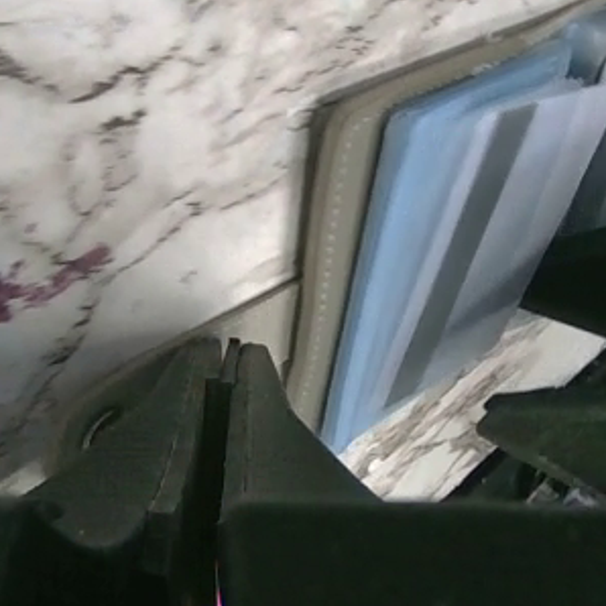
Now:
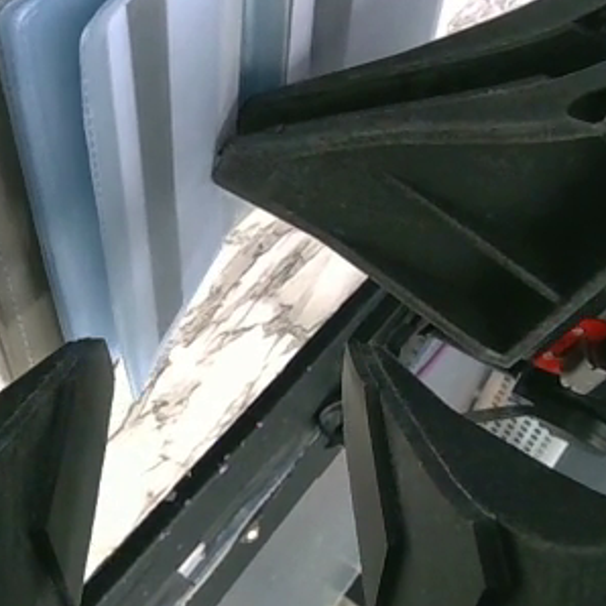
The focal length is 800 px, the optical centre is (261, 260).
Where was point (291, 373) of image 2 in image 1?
[466, 484]
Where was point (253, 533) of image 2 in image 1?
out of view
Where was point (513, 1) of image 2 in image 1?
out of view
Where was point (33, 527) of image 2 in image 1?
on the gripper
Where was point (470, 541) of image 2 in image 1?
on the gripper
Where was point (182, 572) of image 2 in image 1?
out of view
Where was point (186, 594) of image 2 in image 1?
out of view
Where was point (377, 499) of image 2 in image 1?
on the gripper
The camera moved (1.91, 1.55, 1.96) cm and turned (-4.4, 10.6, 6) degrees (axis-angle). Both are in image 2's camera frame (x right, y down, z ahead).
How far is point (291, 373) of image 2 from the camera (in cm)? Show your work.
In image 1: (466, 484)
Lens distortion: small
Without the rotation = (466, 484) rotated by (4.4, -10.6, -6) degrees = (330, 399)
Parallax in x = 330 - 291 = 39 px
Pixels from centre = 330 - 261 = 69 px
Depth = (focal length * move right - pixels from centre * move ahead) / parallax = (800 * 1.91 - 69 * 1.96) / 39 = (1528 - 135.24) / 39 = 1392.76 / 39 = 35.7 cm
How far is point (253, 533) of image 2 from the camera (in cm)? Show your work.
In image 1: out of view, so can't triangulate
Depth by eye ~ 39.1 cm
